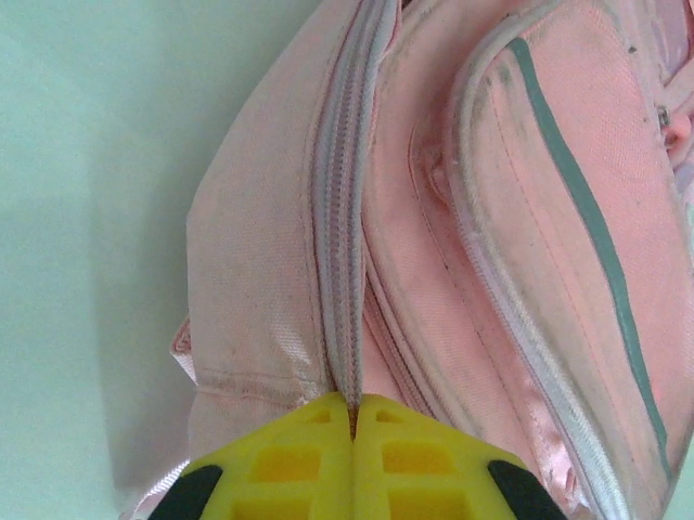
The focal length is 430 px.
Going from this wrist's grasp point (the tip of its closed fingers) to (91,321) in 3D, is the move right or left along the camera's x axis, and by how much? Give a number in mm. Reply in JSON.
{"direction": "left", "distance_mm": 89}

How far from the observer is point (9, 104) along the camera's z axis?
0.419ft

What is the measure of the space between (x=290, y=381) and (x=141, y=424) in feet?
0.290

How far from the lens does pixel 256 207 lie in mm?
107

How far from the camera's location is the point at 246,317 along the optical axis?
0.110m

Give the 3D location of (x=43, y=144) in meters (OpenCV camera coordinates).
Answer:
(-0.096, -0.036, 0.133)

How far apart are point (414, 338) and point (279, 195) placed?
0.198 feet

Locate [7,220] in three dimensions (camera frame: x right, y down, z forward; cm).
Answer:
(-10.5, -1.2, 13.0)

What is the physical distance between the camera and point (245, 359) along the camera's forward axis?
11.1 centimetres

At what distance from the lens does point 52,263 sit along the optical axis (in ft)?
0.449

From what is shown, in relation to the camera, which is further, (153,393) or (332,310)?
(153,393)

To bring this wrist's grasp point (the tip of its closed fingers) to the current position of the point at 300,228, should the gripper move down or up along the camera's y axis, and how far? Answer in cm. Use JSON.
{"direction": "up", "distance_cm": 4.2}

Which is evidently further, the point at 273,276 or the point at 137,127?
the point at 137,127

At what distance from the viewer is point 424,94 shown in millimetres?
147

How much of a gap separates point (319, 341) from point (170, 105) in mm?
111

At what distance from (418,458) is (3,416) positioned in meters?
0.135

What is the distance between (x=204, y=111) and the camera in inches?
6.33

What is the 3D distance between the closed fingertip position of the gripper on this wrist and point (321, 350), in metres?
0.016

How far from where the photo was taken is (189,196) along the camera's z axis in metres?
0.160

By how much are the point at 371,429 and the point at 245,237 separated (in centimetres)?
5.8

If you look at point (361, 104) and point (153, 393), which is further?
point (153, 393)

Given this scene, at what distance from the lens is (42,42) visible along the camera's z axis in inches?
5.18

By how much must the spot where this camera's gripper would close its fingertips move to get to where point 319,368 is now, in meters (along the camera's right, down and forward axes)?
(-0.008, -0.011, 0.001)

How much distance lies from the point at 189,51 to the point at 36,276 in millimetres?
95

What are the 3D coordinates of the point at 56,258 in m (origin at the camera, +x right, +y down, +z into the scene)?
(-0.095, 0.000, 0.137)
